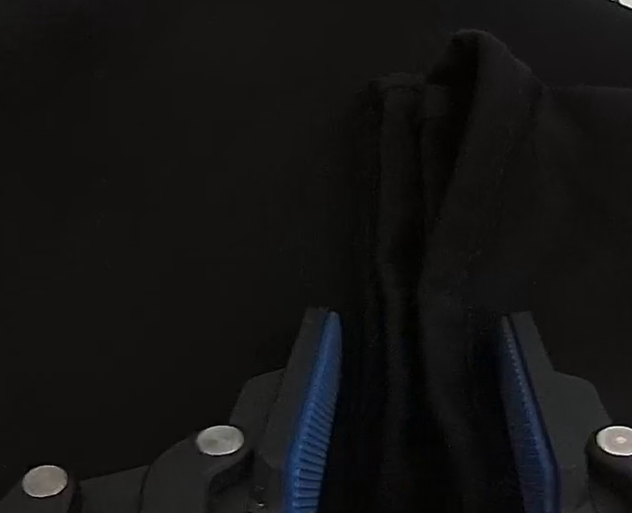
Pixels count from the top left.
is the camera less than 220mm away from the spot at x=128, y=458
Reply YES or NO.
YES

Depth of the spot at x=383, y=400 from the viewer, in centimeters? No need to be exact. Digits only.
12

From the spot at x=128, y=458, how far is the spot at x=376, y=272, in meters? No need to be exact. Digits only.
0.07

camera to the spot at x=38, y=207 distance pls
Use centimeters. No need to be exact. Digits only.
14

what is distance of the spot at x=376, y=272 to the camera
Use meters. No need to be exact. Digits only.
0.13

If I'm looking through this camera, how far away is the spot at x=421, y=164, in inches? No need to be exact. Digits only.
5

